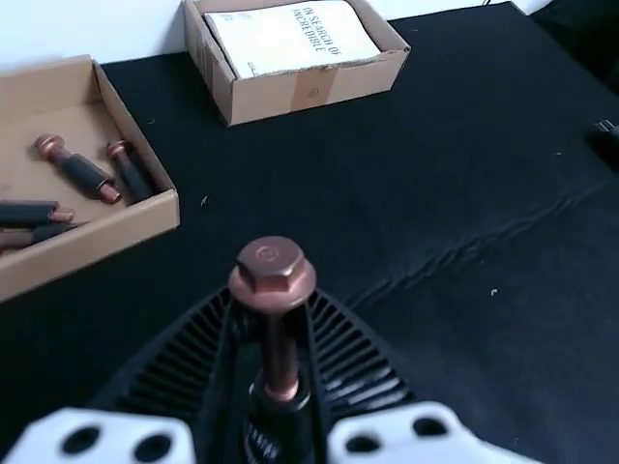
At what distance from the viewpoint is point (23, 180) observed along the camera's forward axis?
325 mm

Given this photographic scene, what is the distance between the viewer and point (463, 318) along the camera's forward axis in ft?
1.11

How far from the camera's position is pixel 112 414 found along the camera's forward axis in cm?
7.6

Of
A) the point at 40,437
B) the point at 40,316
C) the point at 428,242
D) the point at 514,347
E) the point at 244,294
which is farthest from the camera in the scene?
the point at 428,242

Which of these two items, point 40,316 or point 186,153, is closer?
point 40,316

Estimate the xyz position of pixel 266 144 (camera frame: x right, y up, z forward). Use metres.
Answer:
(-0.039, 0.079, 0.391)

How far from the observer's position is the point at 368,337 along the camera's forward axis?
0.10 m

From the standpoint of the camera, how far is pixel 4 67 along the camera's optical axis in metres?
0.36

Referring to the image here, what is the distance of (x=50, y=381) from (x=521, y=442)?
0.999 ft

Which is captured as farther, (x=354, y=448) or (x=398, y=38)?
(x=398, y=38)

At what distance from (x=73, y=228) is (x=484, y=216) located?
1.087 feet

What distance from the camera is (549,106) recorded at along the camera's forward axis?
1.644 feet

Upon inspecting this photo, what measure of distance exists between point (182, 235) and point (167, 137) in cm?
9.9

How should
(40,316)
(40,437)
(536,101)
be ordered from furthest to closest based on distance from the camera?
(536,101) → (40,316) → (40,437)

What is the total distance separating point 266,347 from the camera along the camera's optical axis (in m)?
0.12

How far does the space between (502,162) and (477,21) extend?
0.807ft

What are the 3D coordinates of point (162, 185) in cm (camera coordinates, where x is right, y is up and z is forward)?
(-10.8, 3.5, 31.9)

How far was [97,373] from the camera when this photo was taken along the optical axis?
0.883ft

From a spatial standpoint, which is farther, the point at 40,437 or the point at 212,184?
the point at 212,184

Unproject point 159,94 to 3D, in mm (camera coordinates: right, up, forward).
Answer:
(-138, 126, 400)

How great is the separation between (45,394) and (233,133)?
243 mm

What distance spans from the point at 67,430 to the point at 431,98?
0.47 metres

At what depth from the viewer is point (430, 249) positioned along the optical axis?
36.4cm
